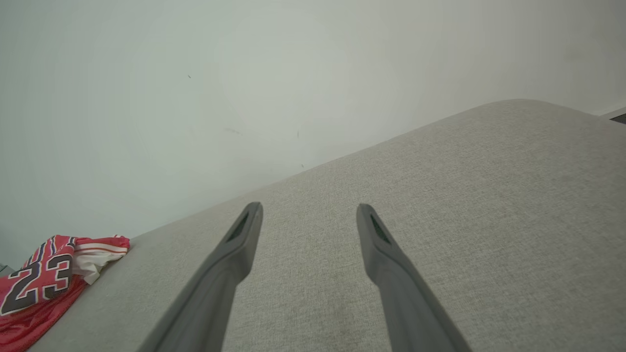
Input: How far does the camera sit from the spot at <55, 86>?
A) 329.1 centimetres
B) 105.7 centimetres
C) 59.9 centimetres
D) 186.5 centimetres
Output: C
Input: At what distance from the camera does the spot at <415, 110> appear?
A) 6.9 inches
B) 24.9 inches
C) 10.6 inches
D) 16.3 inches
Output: B
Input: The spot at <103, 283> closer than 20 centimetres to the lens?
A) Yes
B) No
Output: B
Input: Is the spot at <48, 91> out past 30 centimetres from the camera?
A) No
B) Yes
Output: B
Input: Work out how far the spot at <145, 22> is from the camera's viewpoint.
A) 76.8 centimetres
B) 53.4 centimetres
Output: B
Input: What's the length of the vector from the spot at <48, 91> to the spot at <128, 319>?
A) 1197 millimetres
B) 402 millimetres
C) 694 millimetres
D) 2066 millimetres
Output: C
